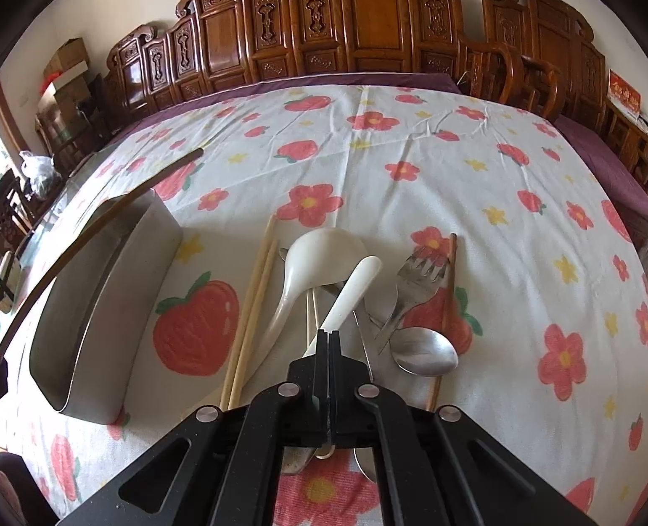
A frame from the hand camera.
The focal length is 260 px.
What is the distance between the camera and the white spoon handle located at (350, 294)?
The camera is 134 millimeters from the white spoon handle located at (350, 294).
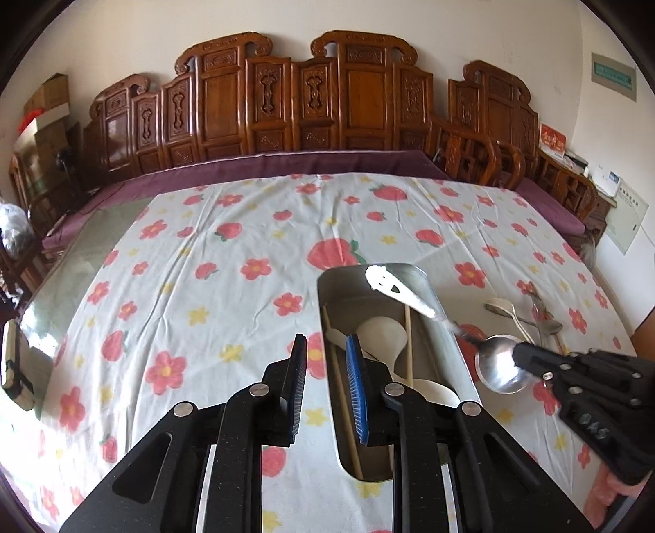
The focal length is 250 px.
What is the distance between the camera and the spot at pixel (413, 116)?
The camera is 1000 millimeters from the spot at pixel (413, 116).
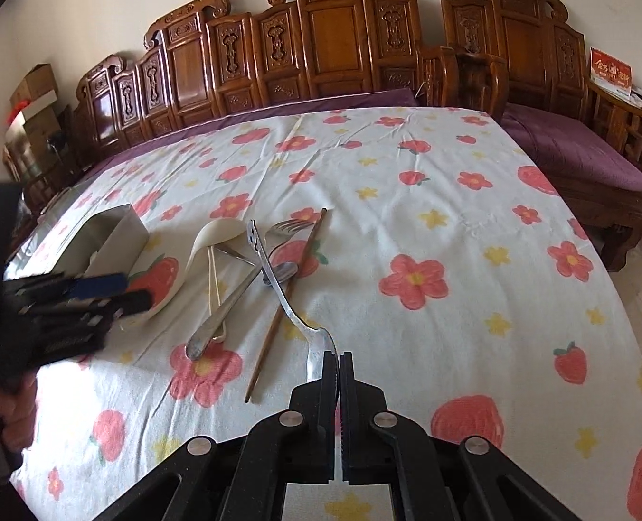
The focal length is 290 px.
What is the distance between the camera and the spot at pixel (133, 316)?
The camera is 251 millimeters from the spot at pixel (133, 316).
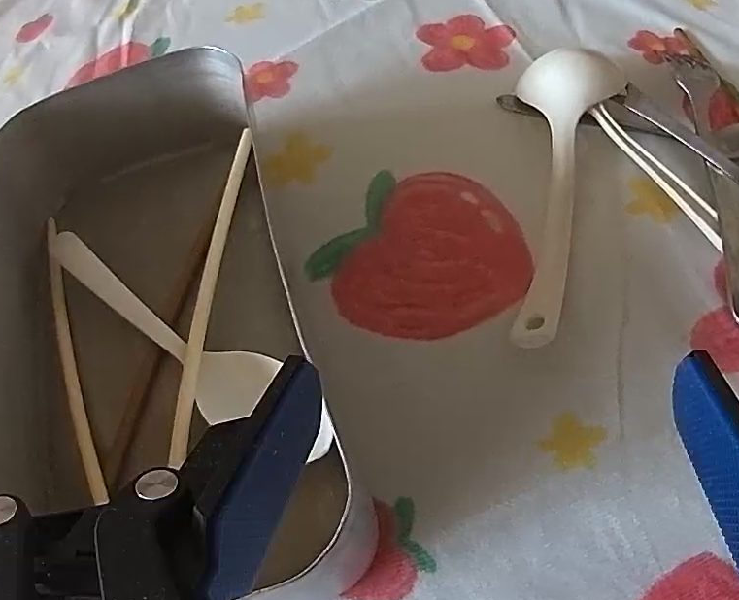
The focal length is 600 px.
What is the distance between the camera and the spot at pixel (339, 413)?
The camera is 198 millimeters from the spot at pixel (339, 413).
